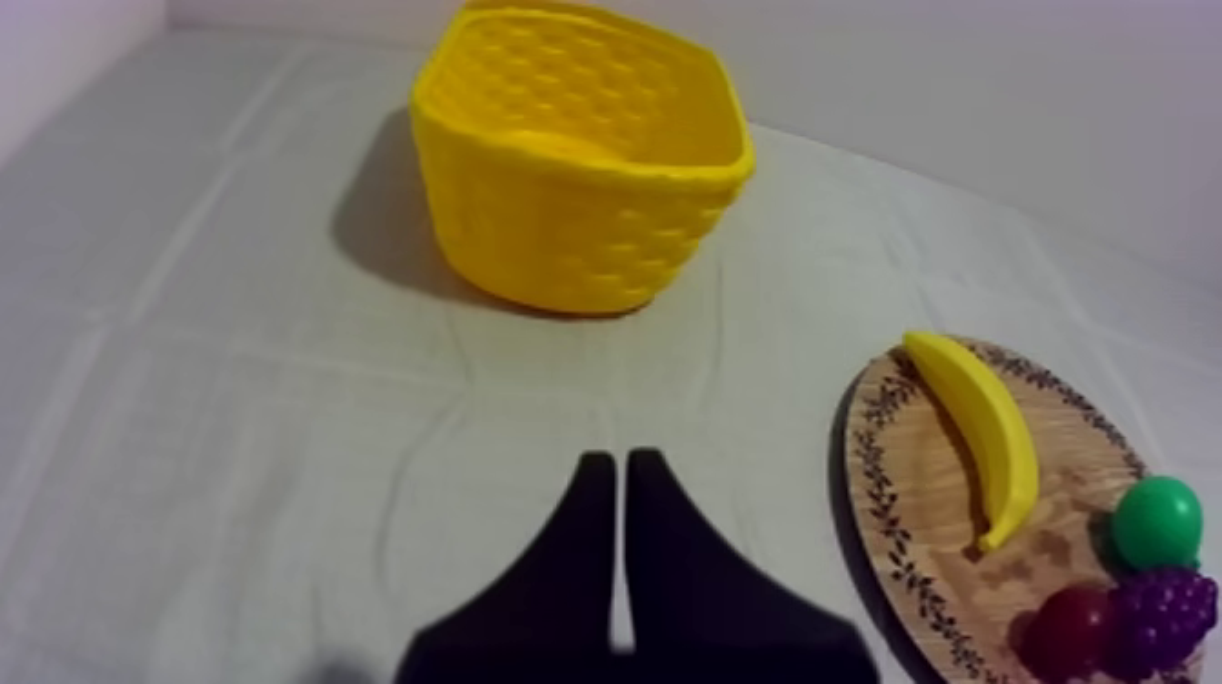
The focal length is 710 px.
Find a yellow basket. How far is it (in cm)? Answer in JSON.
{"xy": [579, 126], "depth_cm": 54.1}
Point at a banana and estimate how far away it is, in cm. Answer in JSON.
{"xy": [970, 388], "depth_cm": 41.0}
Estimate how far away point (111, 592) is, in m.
0.228
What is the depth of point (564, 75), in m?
0.514
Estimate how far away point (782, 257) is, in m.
0.528
